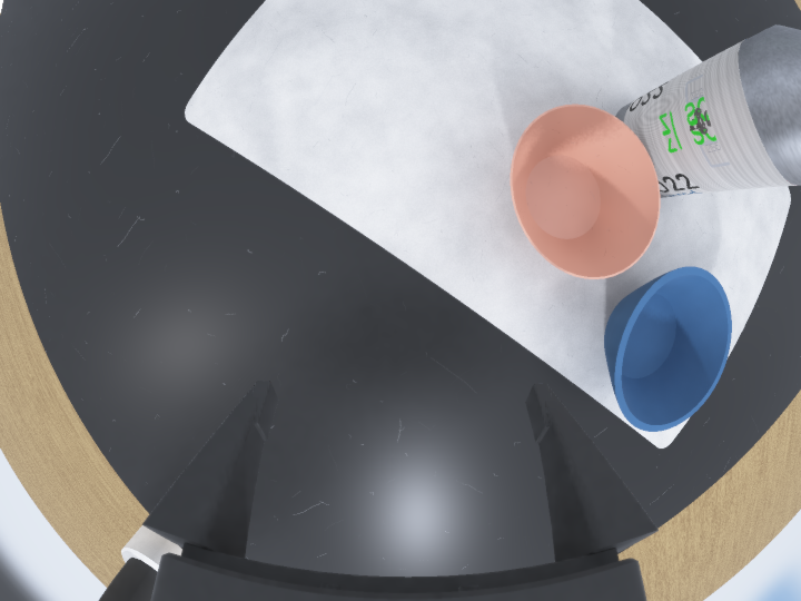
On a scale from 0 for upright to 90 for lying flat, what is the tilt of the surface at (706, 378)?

20°

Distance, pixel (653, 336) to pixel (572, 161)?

0.13 m

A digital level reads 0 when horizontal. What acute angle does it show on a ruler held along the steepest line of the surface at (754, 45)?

89°

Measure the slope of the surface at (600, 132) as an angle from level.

63°

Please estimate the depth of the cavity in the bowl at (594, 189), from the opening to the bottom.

0.03 m

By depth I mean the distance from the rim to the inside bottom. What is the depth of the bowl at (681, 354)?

0.04 m

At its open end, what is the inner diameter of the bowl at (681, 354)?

0.09 m

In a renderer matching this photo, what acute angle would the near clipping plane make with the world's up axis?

80°

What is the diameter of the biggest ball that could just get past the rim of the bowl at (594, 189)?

0.09 m

